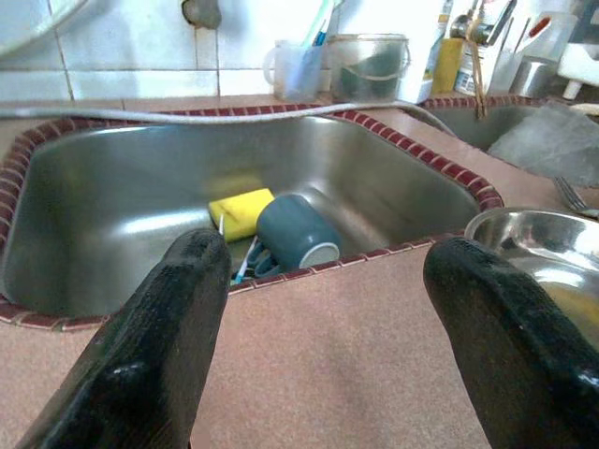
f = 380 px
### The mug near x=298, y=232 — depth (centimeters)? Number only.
44.5

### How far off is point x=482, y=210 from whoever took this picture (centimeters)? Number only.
35.3

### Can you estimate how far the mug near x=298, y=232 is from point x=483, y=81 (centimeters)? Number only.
50.4

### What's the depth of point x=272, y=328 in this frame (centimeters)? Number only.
19.4

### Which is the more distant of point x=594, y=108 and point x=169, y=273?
point x=594, y=108

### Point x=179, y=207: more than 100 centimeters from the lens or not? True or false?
false

